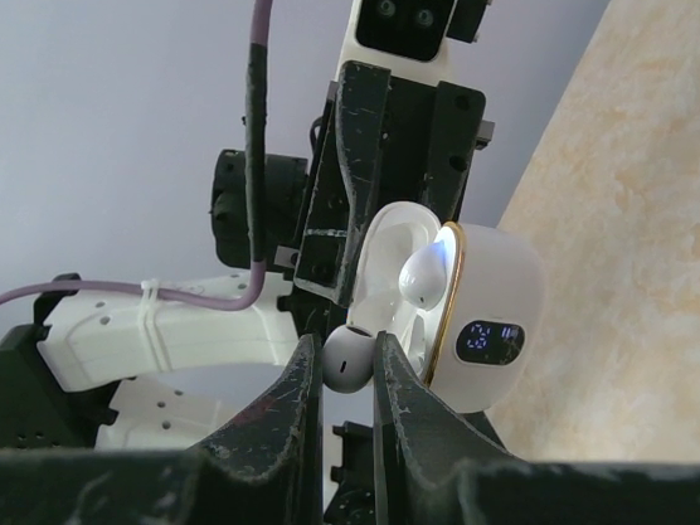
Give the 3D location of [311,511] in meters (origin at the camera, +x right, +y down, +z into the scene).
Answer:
(-0.006, 0.037, 0.080)

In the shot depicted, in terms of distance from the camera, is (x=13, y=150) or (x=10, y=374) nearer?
(x=10, y=374)

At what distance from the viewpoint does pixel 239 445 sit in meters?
0.076

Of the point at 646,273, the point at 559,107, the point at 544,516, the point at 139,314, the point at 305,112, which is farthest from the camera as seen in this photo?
the point at 305,112

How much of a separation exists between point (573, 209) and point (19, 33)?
651 mm

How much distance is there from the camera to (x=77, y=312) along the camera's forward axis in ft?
1.262

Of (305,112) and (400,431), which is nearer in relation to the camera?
(400,431)

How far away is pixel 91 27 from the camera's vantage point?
64.4cm

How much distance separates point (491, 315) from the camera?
0.134m

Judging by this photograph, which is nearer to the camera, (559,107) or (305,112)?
(559,107)

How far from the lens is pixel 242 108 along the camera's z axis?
685mm

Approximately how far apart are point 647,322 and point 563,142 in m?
0.284

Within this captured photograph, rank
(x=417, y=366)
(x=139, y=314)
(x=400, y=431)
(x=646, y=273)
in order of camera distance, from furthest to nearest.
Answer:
(x=646, y=273)
(x=139, y=314)
(x=417, y=366)
(x=400, y=431)

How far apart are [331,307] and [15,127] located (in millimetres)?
547

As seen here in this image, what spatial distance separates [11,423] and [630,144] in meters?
0.555

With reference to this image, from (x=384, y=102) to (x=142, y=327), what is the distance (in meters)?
0.232

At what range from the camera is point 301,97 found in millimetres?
687

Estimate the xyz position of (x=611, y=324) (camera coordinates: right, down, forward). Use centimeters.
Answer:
(21.2, 5.0, 43.3)

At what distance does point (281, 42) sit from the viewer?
0.666m

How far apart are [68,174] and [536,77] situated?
610 millimetres

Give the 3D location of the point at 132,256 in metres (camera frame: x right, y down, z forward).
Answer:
(-0.287, -0.008, 0.729)

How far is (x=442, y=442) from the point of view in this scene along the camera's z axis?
0.077 meters

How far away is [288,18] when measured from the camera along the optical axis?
659mm
